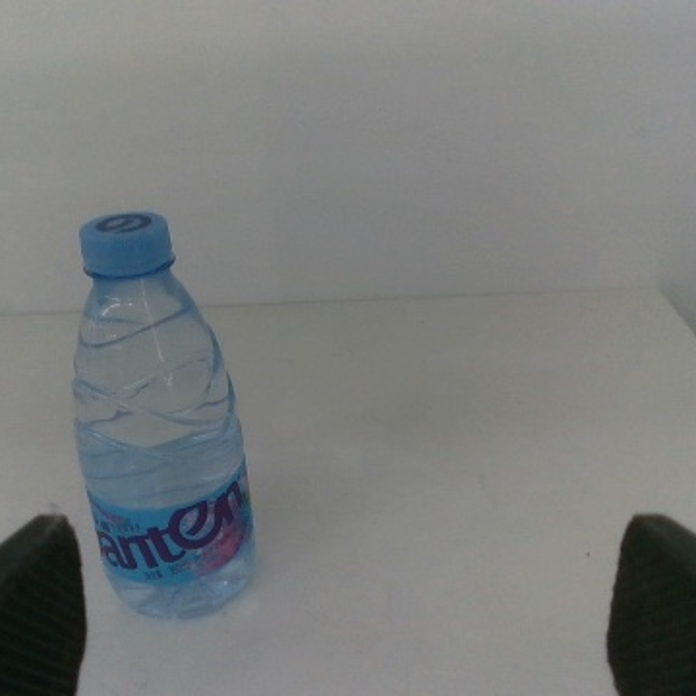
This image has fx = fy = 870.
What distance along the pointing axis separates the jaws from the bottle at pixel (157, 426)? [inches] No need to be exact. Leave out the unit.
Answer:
8
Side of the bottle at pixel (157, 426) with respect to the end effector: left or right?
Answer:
left
